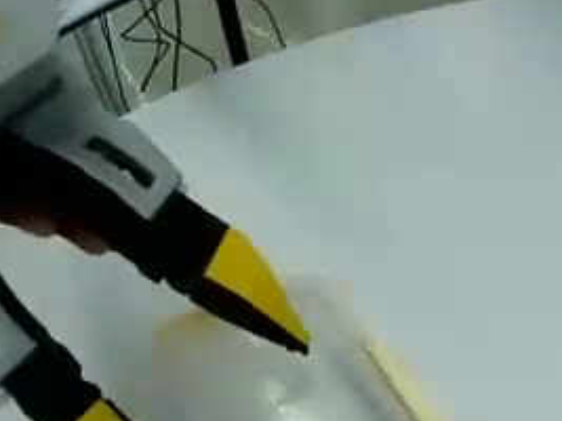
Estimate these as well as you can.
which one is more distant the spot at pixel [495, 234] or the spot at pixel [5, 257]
The spot at pixel [5, 257]

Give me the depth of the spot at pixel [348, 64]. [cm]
About 52.1 cm

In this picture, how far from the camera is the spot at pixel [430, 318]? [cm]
About 24.9 cm

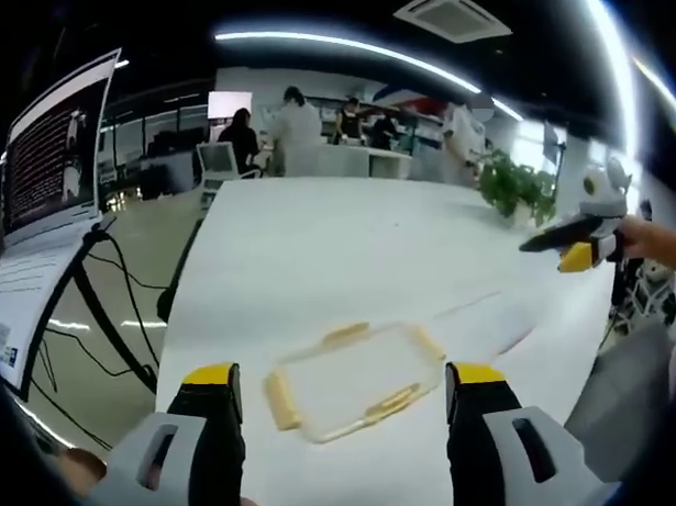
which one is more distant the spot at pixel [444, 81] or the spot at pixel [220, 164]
The spot at pixel [444, 81]

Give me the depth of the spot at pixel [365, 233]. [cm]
About 54.8 cm

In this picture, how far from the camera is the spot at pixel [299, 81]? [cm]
About 378.8 cm

